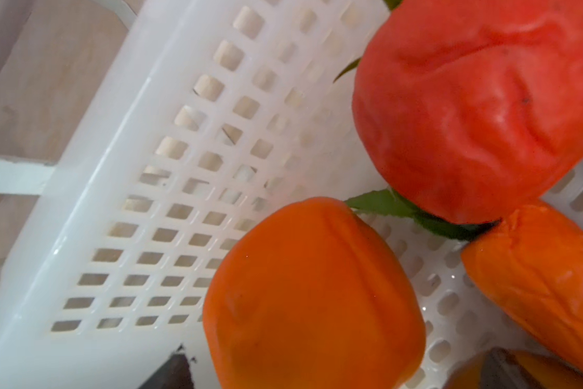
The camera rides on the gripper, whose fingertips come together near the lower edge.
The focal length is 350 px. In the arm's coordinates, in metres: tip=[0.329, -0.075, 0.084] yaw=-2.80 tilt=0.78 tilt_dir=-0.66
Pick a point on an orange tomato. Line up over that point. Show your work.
Orange tomato: pixel (314, 321)
Spot straight below the gripper: (332, 369)
Error right in the picture ≈ -0.003 m
Error up in the picture ≈ 0.012 m
Picture right, in the arm's axes = (cos(yaw), sin(yaw)) = (cos(-2.80), sin(-2.80)) = (-0.942, -0.335)
Picture up, in the arm's axes = (-sin(yaw), cos(yaw)) = (0.335, -0.942)
Move = error right · picture right + error up · picture up = -0.003 · (-0.942, -0.335) + 0.012 · (0.335, -0.942) = (0.007, -0.010) m
Goal = tip + move = (0.329, -0.075) + (0.007, -0.010) = (0.336, -0.085) m
Distance to move = √(0.007² + (-0.010)²) = 0.012 m
Lined up to begin with (within 0.02 m)? 0.012 < 0.02, so yes
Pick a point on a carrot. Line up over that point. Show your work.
Carrot: pixel (563, 286)
Spot straight below the gripper: (332, 369)
Error right in the picture ≈ 0.057 m
Error up in the picture ≈ 0.020 m
Picture right, in the arm's axes = (cos(yaw), sin(yaw)) = (cos(-2.80), sin(-2.80)) = (-0.942, -0.335)
Picture up, in the arm's axes = (-sin(yaw), cos(yaw)) = (0.335, -0.942)
Move = error right · picture right + error up · picture up = 0.057 · (-0.942, -0.335) + 0.020 · (0.335, -0.942) = (-0.047, -0.038) m
Goal = tip + move = (0.329, -0.075) + (-0.047, -0.038) = (0.282, -0.113) m
Distance to move = √((-0.047)² + (-0.038)²) = 0.060 m
Lined up to begin with (within 0.02 m)? 0.060 ≥ 0.02, so no
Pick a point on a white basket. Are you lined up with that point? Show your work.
White basket: pixel (216, 134)
Spot straight below the gripper: (332, 369)
Error right in the picture ≈ -0.034 m
Error up in the picture ≈ 0.063 m
Picture right, in the arm's axes = (cos(yaw), sin(yaw)) = (cos(-2.80), sin(-2.80)) = (-0.942, -0.335)
Picture up, in the arm's axes = (-sin(yaw), cos(yaw)) = (0.335, -0.942)
Move = error right · picture right + error up · picture up = -0.034 · (-0.942, -0.335) + 0.063 · (0.335, -0.942) = (0.053, -0.048) m
Goal = tip + move = (0.329, -0.075) + (0.053, -0.048) = (0.382, -0.123) m
Distance to move = √(0.053² + (-0.048)²) = 0.072 m
Lined up (within 0.02 m)? 0.072 ≥ 0.02, so no
